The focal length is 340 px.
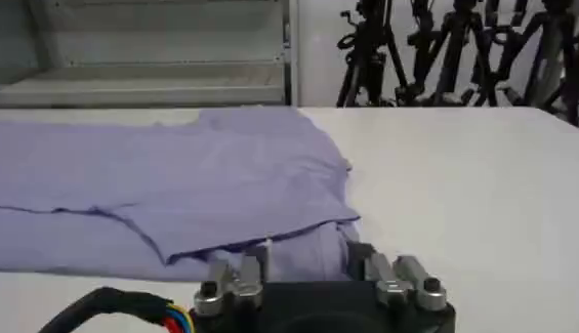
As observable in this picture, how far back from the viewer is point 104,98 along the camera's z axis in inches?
40.01

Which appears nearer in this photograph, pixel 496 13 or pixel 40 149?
pixel 40 149

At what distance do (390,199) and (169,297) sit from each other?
208mm

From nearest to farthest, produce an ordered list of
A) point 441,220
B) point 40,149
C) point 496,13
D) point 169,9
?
point 441,220 → point 40,149 → point 496,13 → point 169,9

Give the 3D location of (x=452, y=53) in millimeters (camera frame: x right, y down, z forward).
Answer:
(487, -336, 1007)

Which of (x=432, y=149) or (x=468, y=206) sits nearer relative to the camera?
(x=468, y=206)

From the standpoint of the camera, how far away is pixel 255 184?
13.66 inches

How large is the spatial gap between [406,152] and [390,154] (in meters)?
0.021

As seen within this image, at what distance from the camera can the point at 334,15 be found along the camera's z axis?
119.3 centimetres

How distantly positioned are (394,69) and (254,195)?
3.137 feet

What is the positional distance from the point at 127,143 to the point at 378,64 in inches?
27.49

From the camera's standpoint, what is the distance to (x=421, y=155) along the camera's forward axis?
0.402m

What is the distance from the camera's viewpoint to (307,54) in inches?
49.32

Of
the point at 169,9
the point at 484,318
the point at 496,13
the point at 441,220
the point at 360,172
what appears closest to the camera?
the point at 484,318

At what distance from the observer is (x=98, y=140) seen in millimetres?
471

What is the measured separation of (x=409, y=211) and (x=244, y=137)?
242 mm

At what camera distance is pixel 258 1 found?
1205 millimetres

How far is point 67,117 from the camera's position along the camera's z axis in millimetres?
582

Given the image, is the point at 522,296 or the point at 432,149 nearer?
the point at 522,296

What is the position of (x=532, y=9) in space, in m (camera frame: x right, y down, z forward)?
(0.811, -0.522, 1.116)

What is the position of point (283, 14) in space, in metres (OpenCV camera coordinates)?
(-0.020, -0.529, 1.210)

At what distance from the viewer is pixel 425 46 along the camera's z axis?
38.80 inches

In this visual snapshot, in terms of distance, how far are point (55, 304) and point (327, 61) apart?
1180mm
